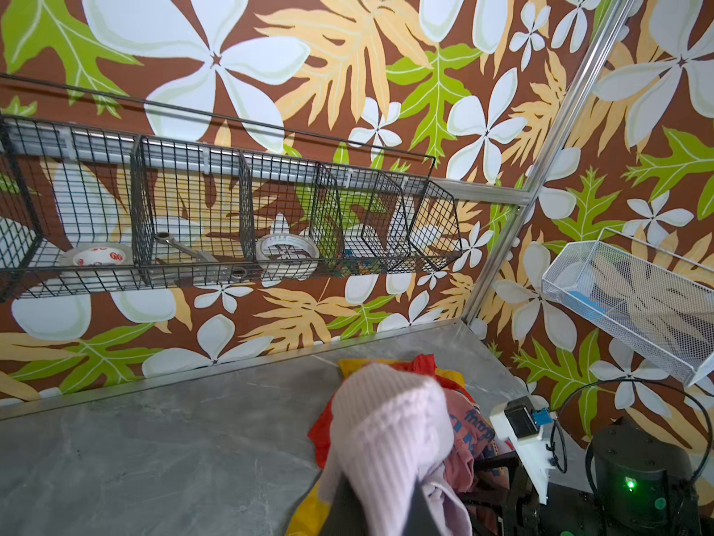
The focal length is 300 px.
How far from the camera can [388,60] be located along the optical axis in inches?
17.89

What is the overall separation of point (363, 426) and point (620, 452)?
330 mm

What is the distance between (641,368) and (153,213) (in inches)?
36.19

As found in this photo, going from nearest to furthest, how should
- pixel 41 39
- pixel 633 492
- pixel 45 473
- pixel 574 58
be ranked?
1. pixel 633 492
2. pixel 41 39
3. pixel 45 473
4. pixel 574 58

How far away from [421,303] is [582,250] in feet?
1.31

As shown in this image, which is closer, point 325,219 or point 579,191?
point 325,219

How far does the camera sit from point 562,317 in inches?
28.15

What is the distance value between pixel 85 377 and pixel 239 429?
273 mm

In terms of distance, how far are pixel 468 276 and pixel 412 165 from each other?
1.394 ft

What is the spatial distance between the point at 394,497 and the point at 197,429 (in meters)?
0.56

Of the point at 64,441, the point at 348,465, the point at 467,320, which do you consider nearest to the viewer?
the point at 348,465

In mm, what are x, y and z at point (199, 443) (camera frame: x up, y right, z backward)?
(-260, -247, -496)

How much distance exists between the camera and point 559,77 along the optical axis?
2.018 ft

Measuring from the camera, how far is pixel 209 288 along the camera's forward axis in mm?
547

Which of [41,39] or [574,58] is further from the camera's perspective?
[574,58]

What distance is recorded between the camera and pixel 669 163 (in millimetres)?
521

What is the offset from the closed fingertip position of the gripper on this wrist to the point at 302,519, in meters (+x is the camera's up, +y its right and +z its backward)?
(-0.274, -0.078, -0.328)

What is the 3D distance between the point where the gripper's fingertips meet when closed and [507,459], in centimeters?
38.4

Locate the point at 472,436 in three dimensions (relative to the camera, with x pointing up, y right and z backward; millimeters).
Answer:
(-216, 161, -405)

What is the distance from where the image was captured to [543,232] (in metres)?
0.75

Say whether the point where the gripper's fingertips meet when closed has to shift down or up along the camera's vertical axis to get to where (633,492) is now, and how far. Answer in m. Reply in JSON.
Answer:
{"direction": "down", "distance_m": 0.131}

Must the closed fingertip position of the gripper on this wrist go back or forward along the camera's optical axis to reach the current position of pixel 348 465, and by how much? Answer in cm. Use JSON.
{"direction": "back", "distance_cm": 2.2}

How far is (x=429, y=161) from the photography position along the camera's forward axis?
1.924 feet

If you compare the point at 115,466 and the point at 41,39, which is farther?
the point at 115,466

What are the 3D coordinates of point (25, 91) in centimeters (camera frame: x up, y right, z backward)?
(17.1, -34.1, -33.1)

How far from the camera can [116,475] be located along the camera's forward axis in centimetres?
44.3

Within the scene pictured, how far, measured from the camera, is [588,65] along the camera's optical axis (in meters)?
0.62
